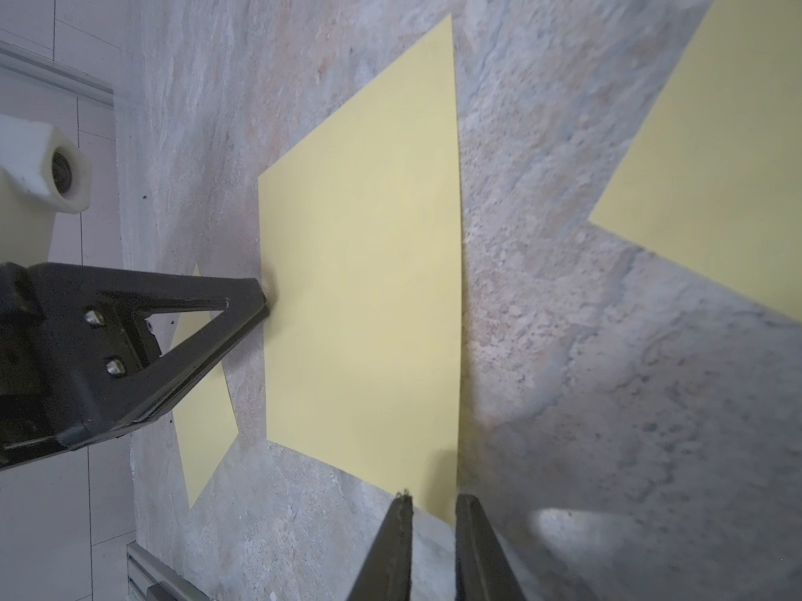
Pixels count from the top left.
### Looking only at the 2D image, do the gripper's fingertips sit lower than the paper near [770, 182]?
yes

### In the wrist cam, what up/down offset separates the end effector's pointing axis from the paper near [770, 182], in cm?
up by 8.1 cm

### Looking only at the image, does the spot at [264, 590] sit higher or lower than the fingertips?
lower

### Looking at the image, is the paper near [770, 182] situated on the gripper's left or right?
right

